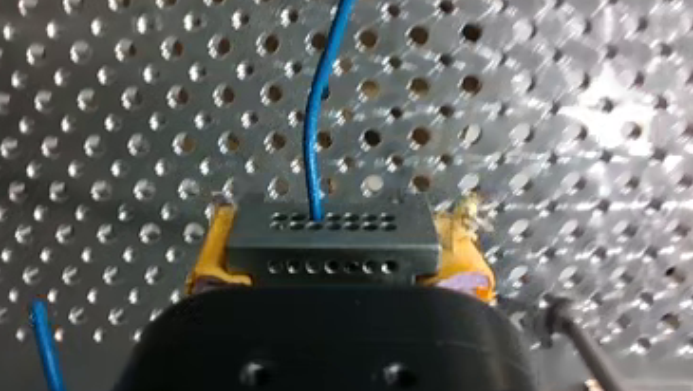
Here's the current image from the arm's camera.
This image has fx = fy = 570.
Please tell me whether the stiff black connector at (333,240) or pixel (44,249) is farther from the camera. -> Pixel (44,249).
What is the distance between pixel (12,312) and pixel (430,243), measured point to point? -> 24 cm.
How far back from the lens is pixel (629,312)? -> 24 cm.
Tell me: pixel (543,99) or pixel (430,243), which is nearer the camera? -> Pixel (430,243).
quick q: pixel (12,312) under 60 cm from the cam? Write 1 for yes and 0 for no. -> 1
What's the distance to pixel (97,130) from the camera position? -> 25 cm.
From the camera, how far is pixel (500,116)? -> 23 cm.
